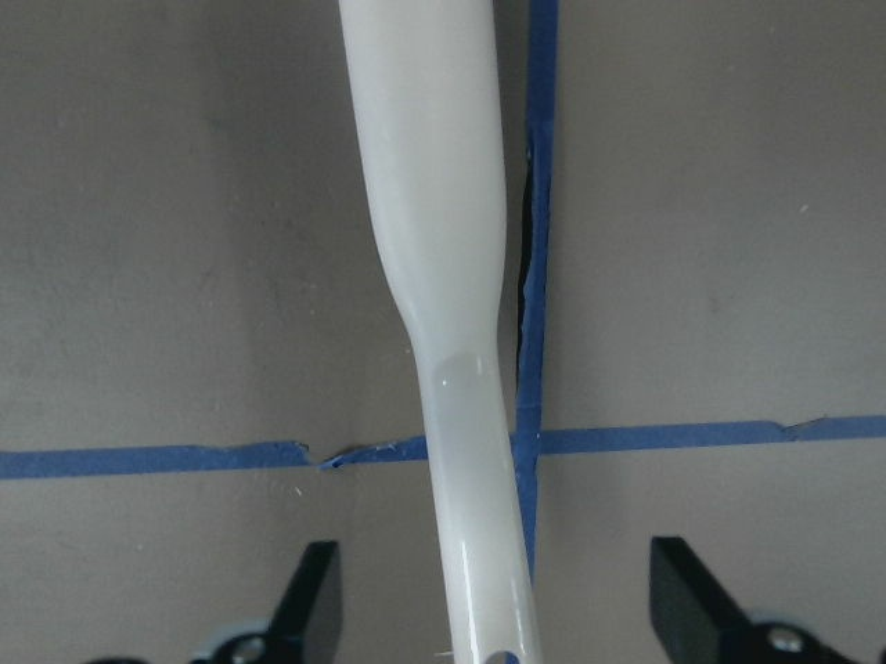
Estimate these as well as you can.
**Question:** Looking down the gripper's axis, how far ahead of the tips is the white brush in metres? Number only.
**Answer:** 0.012

**Question:** Which direction, left or right, aligns the end effector with the white brush?
**Answer:** left

**Question:** Along the hand's up/down axis, how far is the white brush from the gripper's pointing line in metres? Number only. Count down as positive.
**Answer:** -0.128

